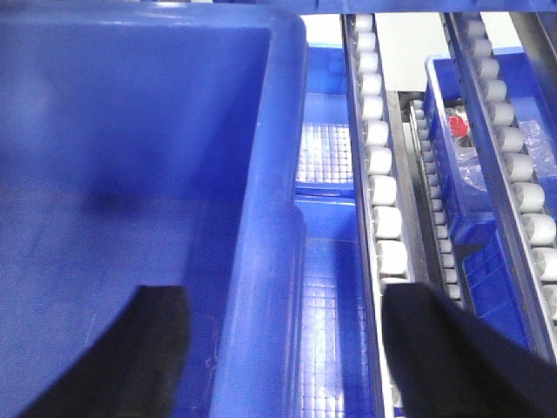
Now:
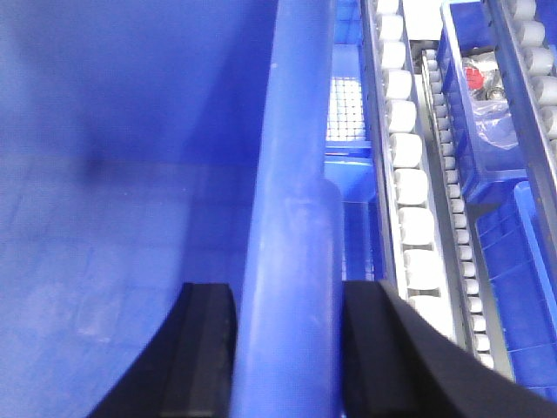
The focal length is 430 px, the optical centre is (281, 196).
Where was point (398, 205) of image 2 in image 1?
[375, 239]
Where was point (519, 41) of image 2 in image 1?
[484, 96]
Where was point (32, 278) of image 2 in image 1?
[48, 299]
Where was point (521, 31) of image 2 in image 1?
[486, 88]
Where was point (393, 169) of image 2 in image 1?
[372, 206]
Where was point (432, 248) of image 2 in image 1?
[405, 277]
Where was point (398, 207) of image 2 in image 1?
[375, 240]
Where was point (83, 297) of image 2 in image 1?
[92, 316]
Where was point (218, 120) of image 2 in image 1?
[216, 163]
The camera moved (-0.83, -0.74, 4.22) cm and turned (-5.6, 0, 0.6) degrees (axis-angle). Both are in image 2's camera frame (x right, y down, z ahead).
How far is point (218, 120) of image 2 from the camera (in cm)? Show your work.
Same point in image 1: (216, 163)
Lens distortion: small
Corrected for the turn = (216, 163) rotated by (5.6, 0, -0.6) degrees = (215, 121)
Shift in x = 215 − 218 = -3 px, too small to triangulate
Depth ≈ 26.5 cm
